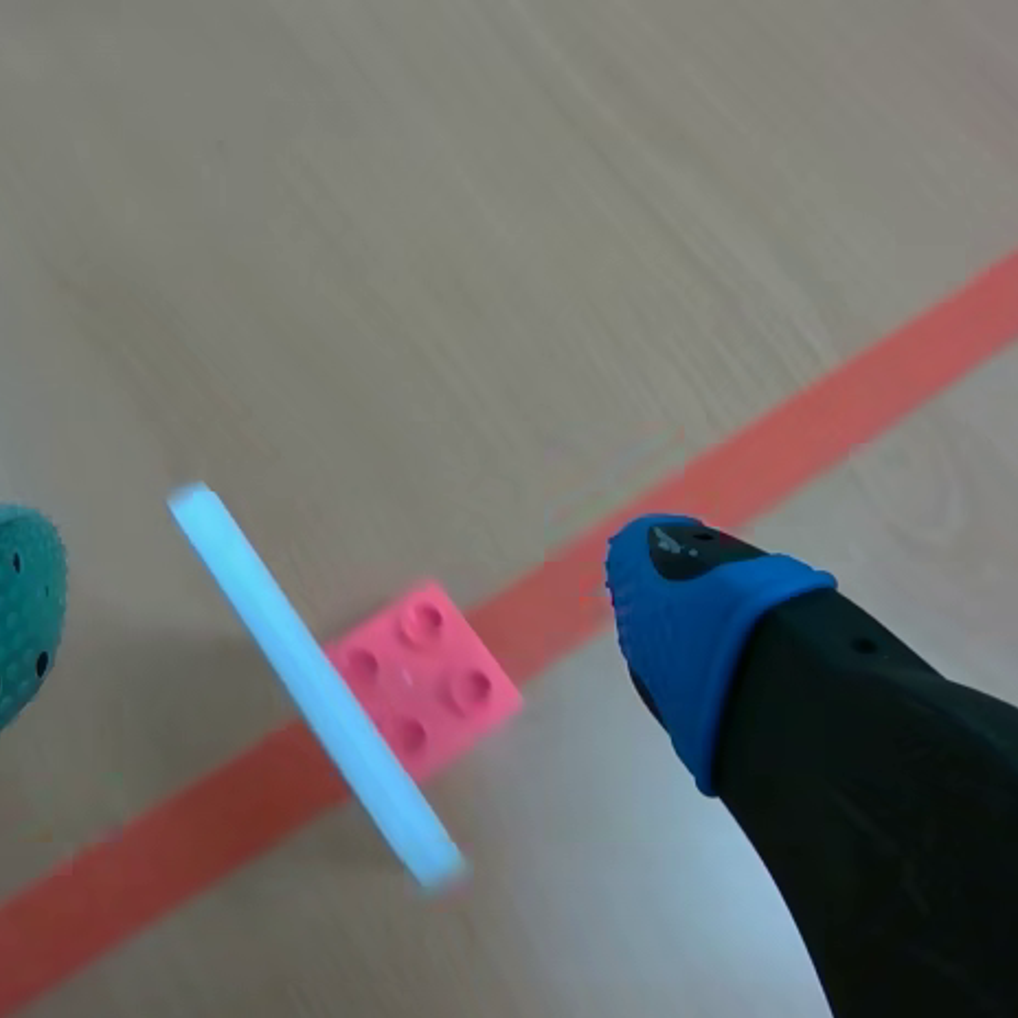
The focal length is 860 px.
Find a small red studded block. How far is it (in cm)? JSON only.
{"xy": [426, 679], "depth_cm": 18.6}
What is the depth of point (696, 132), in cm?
24.3
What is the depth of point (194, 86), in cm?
24.8
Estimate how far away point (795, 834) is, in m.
0.09
